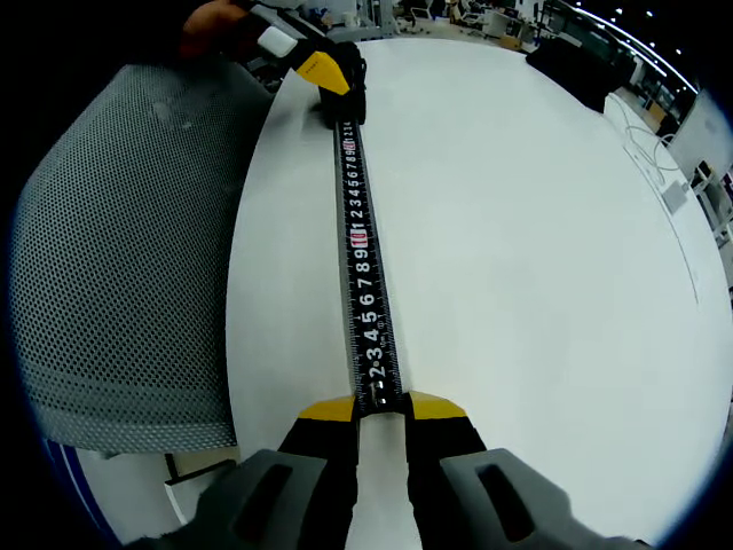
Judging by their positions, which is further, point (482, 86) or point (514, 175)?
point (482, 86)

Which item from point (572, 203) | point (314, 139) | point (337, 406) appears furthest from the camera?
point (314, 139)

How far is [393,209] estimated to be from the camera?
17.1 cm

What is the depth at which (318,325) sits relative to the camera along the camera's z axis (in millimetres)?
145

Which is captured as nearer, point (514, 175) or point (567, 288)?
point (567, 288)

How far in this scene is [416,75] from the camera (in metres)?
0.259

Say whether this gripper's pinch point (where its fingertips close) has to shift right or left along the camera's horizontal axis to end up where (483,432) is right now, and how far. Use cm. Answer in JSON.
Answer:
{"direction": "right", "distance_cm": 6.1}

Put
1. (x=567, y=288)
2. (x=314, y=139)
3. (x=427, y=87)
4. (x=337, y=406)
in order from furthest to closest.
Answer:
1. (x=427, y=87)
2. (x=314, y=139)
3. (x=567, y=288)
4. (x=337, y=406)

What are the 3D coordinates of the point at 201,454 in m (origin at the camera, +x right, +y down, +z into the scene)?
(-0.111, 0.109, 0.094)

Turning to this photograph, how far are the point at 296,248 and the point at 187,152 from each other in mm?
155

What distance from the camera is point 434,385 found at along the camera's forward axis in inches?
5.07

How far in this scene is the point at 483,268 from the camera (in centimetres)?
15.1

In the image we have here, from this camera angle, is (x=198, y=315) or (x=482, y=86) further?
(x=482, y=86)

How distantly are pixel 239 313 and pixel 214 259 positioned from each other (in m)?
0.062

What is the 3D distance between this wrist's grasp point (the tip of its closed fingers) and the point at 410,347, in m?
0.031

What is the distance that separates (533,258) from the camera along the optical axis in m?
0.151

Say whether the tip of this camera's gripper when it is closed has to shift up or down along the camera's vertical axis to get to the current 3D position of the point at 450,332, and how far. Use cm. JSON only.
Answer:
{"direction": "up", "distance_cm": 3.1}

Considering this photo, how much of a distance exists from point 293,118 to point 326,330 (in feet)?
0.818

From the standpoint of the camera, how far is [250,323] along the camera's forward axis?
5.85 inches

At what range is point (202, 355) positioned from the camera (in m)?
0.133

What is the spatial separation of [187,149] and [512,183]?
0.985 feet

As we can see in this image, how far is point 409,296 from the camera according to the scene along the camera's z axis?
0.486 ft

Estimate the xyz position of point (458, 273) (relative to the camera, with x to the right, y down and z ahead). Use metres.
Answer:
(0.053, -0.006, 0.151)

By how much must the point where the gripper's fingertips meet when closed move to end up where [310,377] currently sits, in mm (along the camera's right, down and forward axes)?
(-43, -4, 9)

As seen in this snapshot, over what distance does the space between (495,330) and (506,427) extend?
64mm

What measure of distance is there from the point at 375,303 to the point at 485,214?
10.8 centimetres

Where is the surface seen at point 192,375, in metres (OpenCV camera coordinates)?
(-0.123, 0.063, 0.121)
